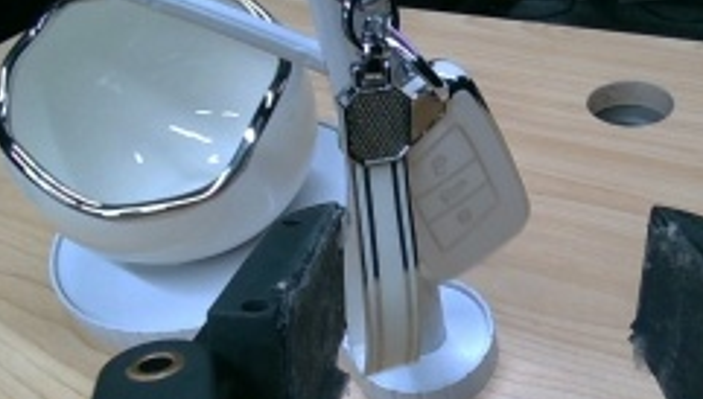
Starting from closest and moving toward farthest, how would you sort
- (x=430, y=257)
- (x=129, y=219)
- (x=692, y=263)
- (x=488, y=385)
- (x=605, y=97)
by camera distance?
(x=692, y=263) < (x=430, y=257) < (x=488, y=385) < (x=129, y=219) < (x=605, y=97)

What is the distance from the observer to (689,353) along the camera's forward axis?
0.267 feet

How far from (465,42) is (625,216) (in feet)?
0.701

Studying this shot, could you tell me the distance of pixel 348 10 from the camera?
14.8 centimetres

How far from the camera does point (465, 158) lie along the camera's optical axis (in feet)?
0.556

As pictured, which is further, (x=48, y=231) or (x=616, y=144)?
(x=48, y=231)

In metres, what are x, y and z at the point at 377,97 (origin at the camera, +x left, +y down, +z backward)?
(-0.007, -0.024, -0.150)

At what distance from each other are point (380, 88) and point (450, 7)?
1.733 m

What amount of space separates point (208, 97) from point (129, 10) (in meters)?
0.061

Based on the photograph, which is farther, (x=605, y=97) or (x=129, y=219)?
(x=605, y=97)

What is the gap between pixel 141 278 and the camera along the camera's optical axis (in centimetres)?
31.5

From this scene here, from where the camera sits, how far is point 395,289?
16.6 centimetres

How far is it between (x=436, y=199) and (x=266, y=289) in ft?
0.336

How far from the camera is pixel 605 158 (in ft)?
1.072

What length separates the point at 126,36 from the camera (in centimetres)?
31.1

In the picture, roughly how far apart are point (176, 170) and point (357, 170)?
0.682ft

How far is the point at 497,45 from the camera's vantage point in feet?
1.464

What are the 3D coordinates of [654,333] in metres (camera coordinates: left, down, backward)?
(-0.047, 0.021, -0.092)

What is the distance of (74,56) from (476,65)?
0.243m

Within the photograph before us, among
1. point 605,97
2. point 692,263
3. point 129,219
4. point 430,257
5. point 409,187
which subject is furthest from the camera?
point 605,97

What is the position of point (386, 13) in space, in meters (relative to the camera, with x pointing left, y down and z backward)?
(-0.009, -0.043, -0.149)

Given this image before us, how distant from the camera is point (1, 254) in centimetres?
37.9

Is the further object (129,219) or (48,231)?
(48,231)
